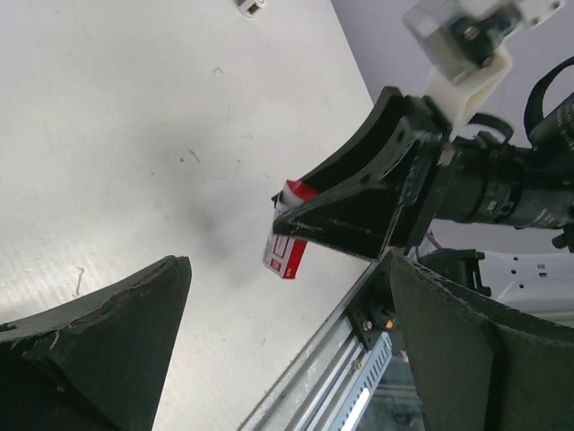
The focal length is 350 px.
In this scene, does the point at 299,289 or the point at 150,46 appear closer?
the point at 150,46

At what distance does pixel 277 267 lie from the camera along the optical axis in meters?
0.283

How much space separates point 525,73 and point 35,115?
70.1 cm

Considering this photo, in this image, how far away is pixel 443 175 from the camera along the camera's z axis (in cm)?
20.1

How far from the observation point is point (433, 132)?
191 mm

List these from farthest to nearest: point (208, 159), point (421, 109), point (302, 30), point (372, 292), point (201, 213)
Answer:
point (302, 30) → point (372, 292) → point (208, 159) → point (201, 213) → point (421, 109)

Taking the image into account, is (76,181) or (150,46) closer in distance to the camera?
(76,181)

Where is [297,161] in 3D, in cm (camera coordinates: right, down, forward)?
(1.3, -7.6, 46.4)

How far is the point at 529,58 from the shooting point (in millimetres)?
582

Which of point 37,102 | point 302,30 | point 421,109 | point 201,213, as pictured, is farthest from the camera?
point 302,30

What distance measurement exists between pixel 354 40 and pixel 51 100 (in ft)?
2.020

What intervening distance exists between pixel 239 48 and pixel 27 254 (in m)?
0.331

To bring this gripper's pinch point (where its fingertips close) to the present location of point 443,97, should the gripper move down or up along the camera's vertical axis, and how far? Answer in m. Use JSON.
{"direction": "up", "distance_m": 0.088}

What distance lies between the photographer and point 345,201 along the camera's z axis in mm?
230

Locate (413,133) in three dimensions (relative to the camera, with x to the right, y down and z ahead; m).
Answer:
(0.068, -0.046, 0.188)

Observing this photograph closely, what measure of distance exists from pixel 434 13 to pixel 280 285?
0.285 meters

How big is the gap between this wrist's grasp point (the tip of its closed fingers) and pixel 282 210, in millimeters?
115

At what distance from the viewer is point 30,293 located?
0.217 meters

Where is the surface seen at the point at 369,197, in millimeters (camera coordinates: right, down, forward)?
(52, -13, 222)

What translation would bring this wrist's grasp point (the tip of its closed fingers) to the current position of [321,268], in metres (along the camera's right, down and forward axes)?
(0.043, 0.044, 0.296)

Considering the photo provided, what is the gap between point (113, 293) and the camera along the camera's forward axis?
0.098 meters

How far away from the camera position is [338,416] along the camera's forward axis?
40.2cm

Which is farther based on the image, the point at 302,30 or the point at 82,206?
the point at 302,30

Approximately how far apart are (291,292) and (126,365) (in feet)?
1.000

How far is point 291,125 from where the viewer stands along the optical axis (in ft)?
1.561

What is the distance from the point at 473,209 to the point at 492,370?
180mm

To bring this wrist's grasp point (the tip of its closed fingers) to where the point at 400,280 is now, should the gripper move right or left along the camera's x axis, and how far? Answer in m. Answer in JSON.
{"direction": "right", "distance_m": 0.043}
